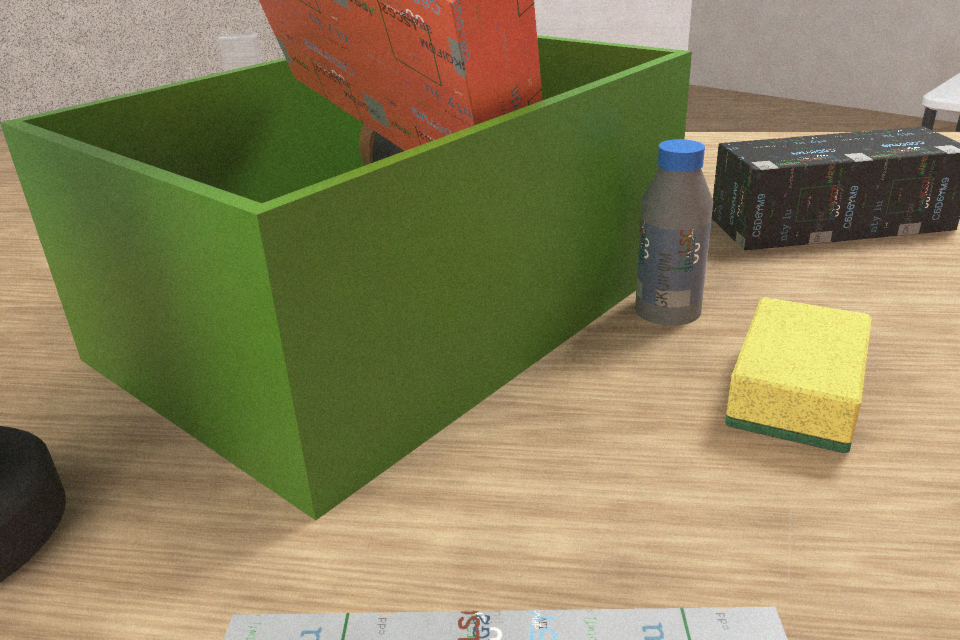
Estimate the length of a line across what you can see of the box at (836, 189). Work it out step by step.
True size ~ 9.6 cm
Edges: (832, 134), (840, 240)
Size in the image = sqrt((840 - 832)**2 + (240 - 134)**2) = 106 px
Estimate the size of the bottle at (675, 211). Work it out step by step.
True size ~ 13.0 cm
Edges: (665, 324), (683, 139)
Size in the image = sqrt((683 - 665)**2 + (324 - 139)**2) = 186 px
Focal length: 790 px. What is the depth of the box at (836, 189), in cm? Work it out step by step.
Distance = focal length * true size / size in the image = 790 * 9.6 / 106 = 71.5 cm
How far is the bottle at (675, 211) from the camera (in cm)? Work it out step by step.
Distance = focal length * true size / size in the image = 790 * 13.0 / 186 = 55.2 cm
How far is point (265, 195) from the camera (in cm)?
63.1
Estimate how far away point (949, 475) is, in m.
0.422
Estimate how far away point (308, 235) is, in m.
0.353
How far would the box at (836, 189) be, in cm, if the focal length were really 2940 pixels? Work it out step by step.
Distance = focal length * true size / size in the image = 2940 * 9.6 / 106 = 266.3 cm
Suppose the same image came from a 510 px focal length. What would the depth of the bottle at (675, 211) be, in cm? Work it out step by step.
Distance = focal length * true size / size in the image = 510 * 13.0 / 186 = 35.6 cm
